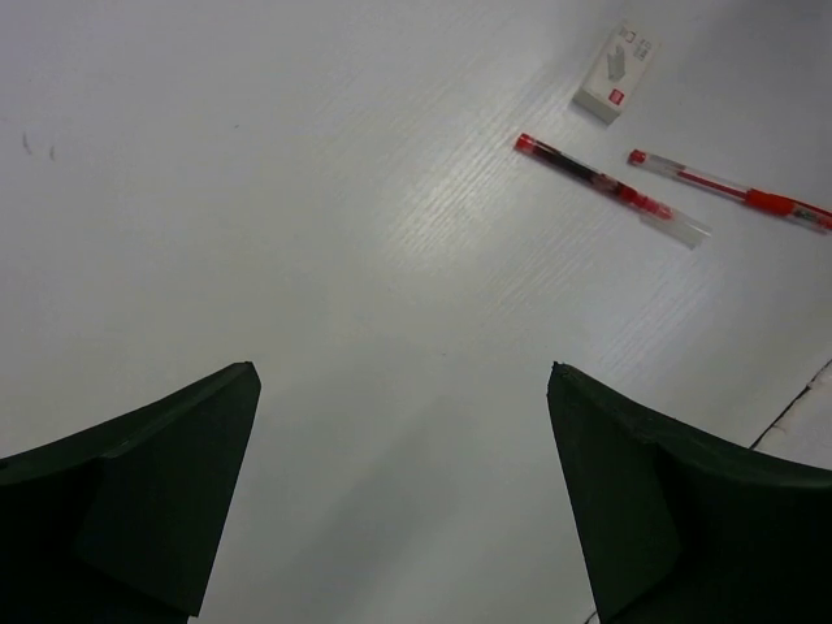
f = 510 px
what sideways direction should the pen near <657, 213> move in to be centred in the image horizontally?
[A] left [B] right
=> A
To move the pen near <657, 213> onto the spot where the whitish eraser near <605, 94> is, which way and how far in camera left/right, up/down and forward/back?
[A] left by 40mm, down by 73mm and back by 16mm [B] left by 40mm, up by 73mm and back by 16mm [C] right by 40mm, up by 73mm and back by 16mm [D] right by 40mm, down by 73mm and back by 16mm
=> B
Is the whitish eraser near <605, 94> more than 63mm in width?
[A] No [B] Yes
=> A
